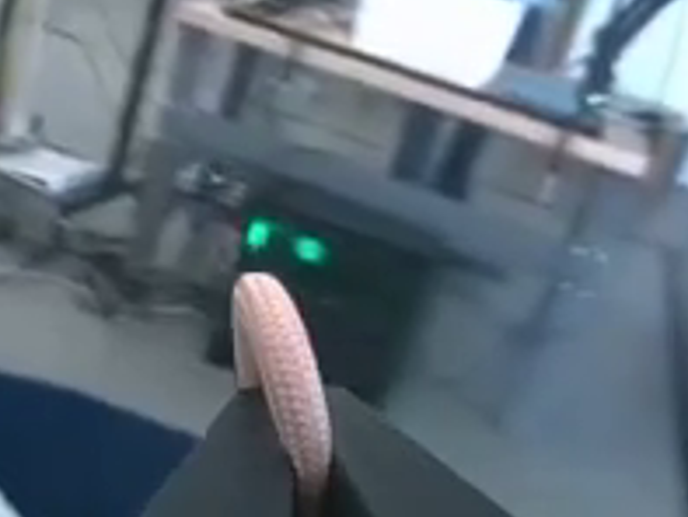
From this vantage point, how far off is the surface at 298,61? Use metres. No need to be exact.
2.9 metres
From this vantage point, how far off is the surface at 686,448? Use metres. No need to be exact.
3.5 metres
From this vantage point, how far off is the surface at 504,501? Use metres. No need to be exact.
2.9 metres
From this vantage point, how far off is the surface at 525,64? Use metres. No need to be exact.
3.2 metres
